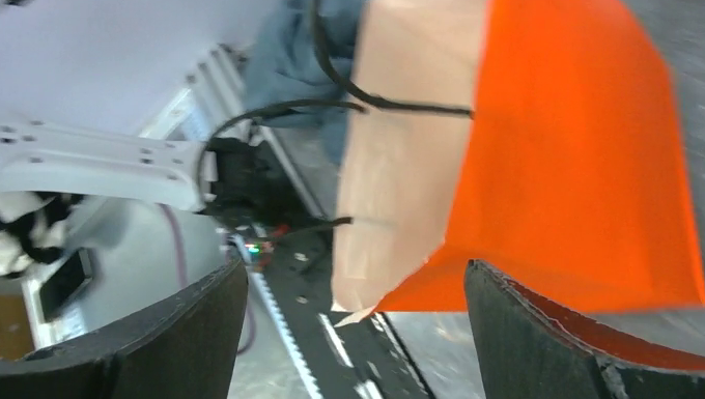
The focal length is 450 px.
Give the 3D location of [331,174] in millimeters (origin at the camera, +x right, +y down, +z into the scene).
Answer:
(-27, -32, 584)

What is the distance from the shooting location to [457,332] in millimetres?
465

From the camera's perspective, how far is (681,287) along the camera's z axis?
0.323 meters

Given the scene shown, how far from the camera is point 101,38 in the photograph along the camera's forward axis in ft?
2.110

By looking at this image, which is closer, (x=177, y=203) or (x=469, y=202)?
(x=469, y=202)

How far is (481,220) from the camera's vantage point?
0.671 feet

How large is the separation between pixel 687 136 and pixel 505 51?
29.5 cm

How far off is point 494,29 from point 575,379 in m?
0.195

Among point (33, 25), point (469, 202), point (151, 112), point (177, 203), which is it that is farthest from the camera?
point (151, 112)

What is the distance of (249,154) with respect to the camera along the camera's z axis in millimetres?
505

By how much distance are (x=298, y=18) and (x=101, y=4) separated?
27.4cm

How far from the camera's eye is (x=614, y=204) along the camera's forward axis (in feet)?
0.889

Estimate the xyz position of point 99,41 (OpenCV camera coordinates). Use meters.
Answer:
(-0.359, -0.223, 0.646)

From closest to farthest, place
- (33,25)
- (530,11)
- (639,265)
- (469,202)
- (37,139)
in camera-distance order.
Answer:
(469,202)
(530,11)
(639,265)
(37,139)
(33,25)

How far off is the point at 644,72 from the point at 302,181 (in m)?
0.400

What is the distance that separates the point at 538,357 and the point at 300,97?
0.479 meters

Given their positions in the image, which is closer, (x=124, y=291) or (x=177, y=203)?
(x=177, y=203)

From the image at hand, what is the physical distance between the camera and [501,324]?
11.1 centimetres

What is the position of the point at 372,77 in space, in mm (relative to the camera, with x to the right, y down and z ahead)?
(14, -83, 310)

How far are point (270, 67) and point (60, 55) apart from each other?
0.319 meters

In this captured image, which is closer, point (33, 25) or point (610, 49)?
point (610, 49)

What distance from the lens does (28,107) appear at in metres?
0.667

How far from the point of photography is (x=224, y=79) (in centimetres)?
72.0
